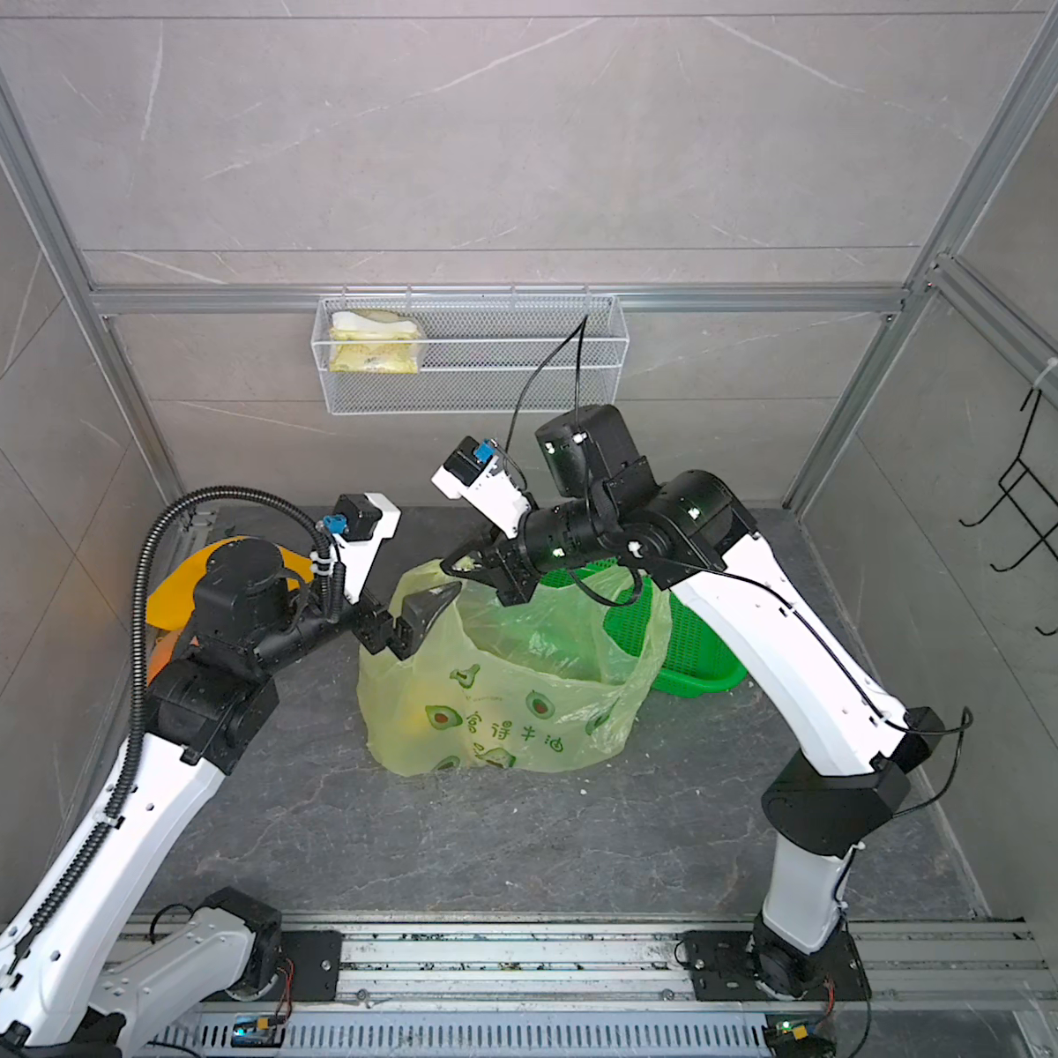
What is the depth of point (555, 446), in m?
0.51
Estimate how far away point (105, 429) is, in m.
0.99
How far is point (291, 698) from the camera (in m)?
0.98
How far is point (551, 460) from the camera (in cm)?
52.5
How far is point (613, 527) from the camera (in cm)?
49.5
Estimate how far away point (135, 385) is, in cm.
104.5
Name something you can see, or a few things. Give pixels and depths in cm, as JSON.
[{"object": "yellow packet in basket", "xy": [358, 348], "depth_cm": 88.2}]
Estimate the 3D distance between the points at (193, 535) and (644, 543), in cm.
98.8
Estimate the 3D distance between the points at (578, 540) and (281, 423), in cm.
74.2
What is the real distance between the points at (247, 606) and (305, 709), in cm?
53.7
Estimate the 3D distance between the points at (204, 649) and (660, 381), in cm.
84.0
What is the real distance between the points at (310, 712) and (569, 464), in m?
0.63
